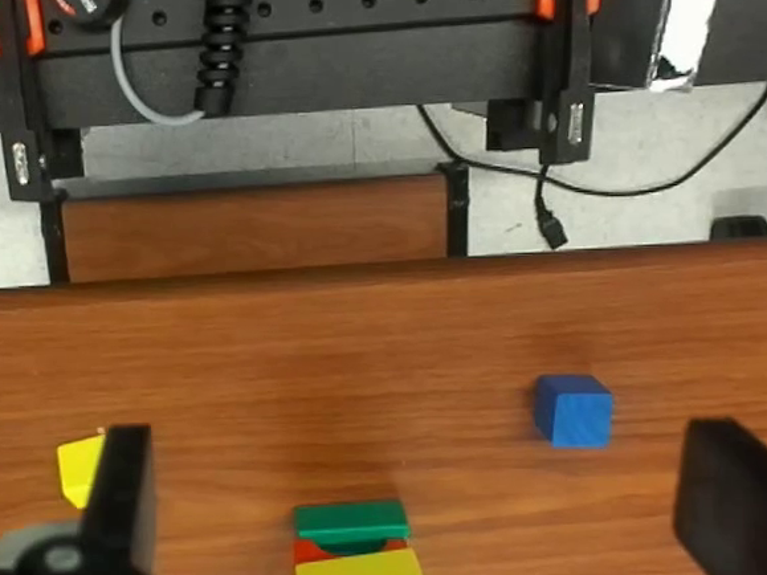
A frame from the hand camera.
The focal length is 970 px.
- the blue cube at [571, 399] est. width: 4 centimetres
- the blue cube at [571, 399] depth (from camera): 50 centimetres
